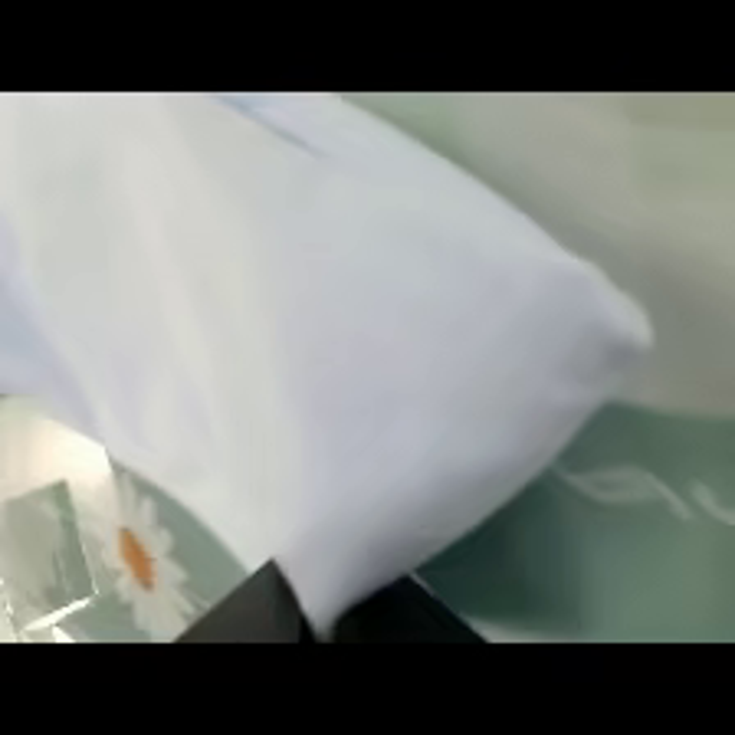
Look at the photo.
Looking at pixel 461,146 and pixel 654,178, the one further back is pixel 461,146.
